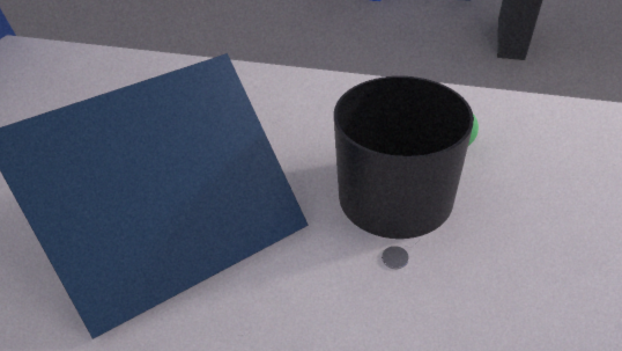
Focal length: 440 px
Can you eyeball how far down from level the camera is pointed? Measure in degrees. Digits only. 43
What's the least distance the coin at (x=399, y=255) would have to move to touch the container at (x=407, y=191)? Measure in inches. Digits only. 0.3
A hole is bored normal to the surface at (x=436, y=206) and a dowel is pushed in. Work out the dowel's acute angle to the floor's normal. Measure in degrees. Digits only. 89
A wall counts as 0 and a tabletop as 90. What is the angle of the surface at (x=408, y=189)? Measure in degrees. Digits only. 1
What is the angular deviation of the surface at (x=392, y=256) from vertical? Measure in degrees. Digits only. 90
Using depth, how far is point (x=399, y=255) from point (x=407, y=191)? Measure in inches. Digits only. 2.1
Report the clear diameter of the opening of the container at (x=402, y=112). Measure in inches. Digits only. 3.8
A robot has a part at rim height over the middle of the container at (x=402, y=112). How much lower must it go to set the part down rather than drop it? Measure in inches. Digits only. 3.1
